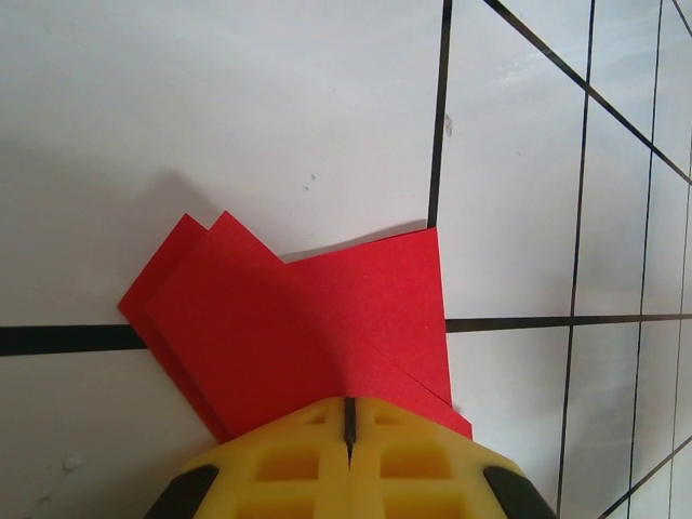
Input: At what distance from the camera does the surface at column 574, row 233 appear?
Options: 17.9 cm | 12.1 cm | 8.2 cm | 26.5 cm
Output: 17.9 cm
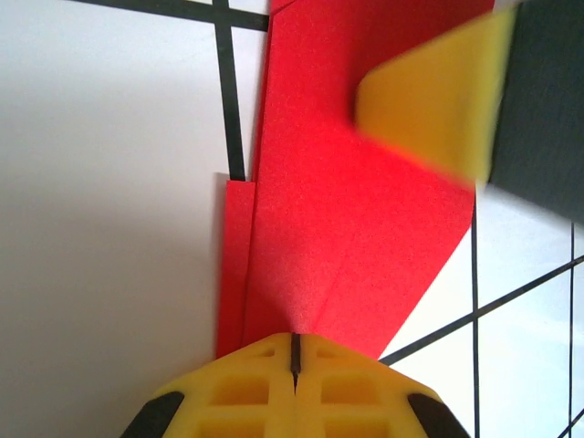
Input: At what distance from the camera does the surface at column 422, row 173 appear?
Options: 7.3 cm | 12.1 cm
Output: 12.1 cm
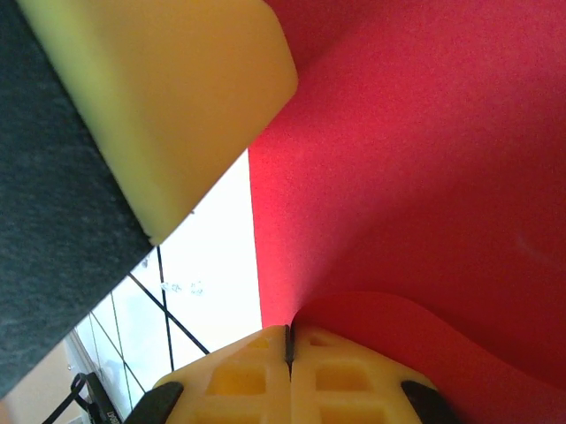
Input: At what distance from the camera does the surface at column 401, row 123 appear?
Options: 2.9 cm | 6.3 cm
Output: 6.3 cm
